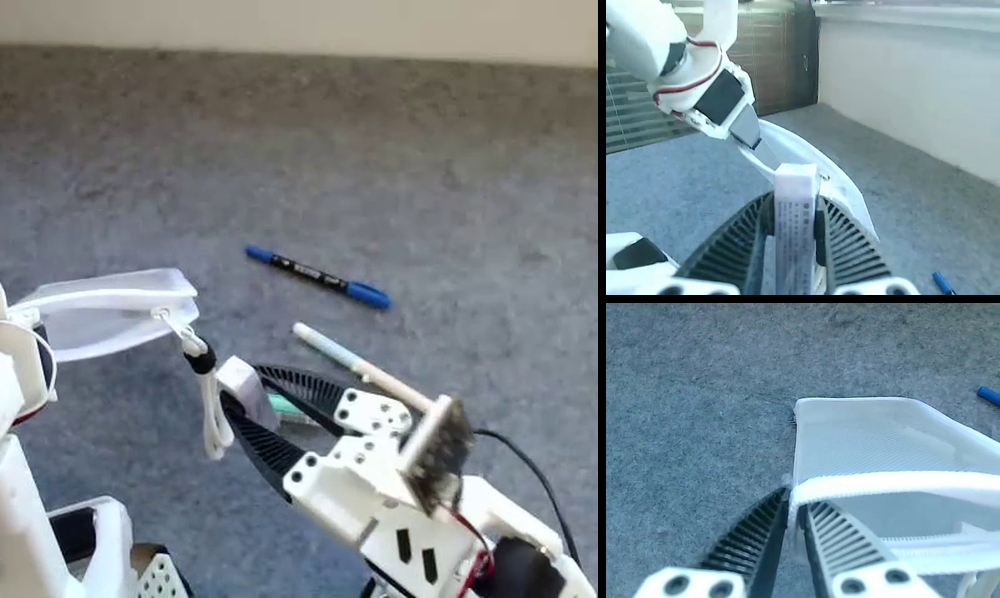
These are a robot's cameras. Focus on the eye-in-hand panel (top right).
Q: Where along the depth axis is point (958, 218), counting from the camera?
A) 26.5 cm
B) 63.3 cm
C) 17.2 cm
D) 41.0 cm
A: D
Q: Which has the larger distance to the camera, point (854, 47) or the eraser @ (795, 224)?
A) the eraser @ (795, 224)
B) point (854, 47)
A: B
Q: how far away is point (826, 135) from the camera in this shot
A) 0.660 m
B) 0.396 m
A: A
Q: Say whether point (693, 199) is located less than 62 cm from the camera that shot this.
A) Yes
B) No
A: A
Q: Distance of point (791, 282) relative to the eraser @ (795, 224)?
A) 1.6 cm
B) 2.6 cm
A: B
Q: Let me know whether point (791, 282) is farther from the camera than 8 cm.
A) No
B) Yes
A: B
